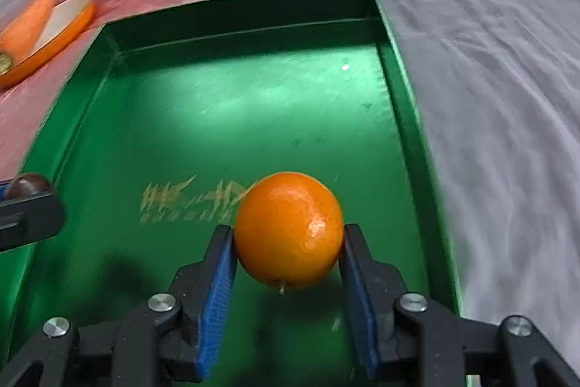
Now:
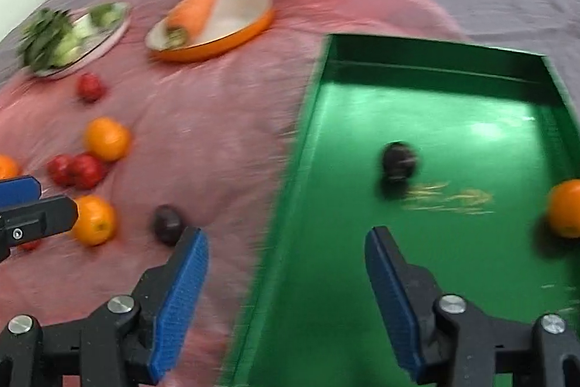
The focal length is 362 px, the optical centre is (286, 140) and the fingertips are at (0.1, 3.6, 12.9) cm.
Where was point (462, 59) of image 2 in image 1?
[268, 11]
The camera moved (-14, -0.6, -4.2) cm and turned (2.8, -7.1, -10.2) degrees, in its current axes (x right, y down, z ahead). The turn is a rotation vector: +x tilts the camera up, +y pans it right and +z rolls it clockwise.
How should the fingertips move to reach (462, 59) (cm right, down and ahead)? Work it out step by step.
Same point in image 1: (268, 11)
Lens distortion: too large to triangulate
Estimated depth ~ 30.8 cm
Right of the camera ~ 16.8 cm
Down from the camera ~ -7.7 cm
Offset = (right, down, depth) - fingertips = (16.8, -7.7, 30.8) - (0.1, 3.6, 12.9) = (16.7, -11.3, 17.9) cm
Between the fingers? no
